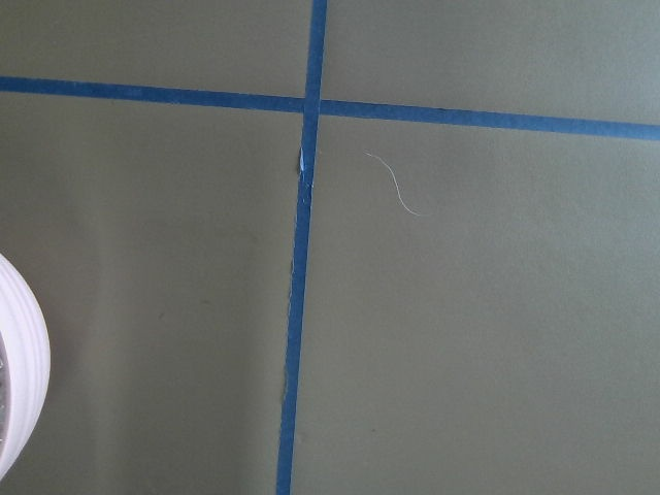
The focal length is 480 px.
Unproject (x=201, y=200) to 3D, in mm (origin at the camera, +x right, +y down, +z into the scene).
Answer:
(-88, -31, 323)

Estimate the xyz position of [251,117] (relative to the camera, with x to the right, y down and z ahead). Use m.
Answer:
(-0.054, -0.087, 0.321)

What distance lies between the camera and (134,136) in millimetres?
321

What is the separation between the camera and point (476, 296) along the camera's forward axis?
0.33 metres

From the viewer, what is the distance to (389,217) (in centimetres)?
32.4

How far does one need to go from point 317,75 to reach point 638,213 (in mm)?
237

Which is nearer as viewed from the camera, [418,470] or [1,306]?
[1,306]

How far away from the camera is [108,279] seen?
32.5 centimetres

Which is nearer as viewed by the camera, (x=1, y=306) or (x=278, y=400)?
(x=1, y=306)

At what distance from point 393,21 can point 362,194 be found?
117 millimetres

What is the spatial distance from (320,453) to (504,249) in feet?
0.62

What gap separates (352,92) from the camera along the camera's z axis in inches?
12.59

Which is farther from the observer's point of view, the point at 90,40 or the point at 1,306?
the point at 90,40

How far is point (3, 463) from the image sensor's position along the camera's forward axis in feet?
0.77

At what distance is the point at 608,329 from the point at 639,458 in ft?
0.31

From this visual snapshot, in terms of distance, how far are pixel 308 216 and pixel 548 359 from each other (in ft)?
0.63

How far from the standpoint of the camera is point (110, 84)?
12.59 inches

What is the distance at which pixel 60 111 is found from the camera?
0.32m

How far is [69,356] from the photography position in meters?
0.33

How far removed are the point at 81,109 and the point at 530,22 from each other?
306 millimetres

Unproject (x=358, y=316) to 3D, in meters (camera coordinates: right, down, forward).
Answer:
(0.019, 0.048, 0.327)
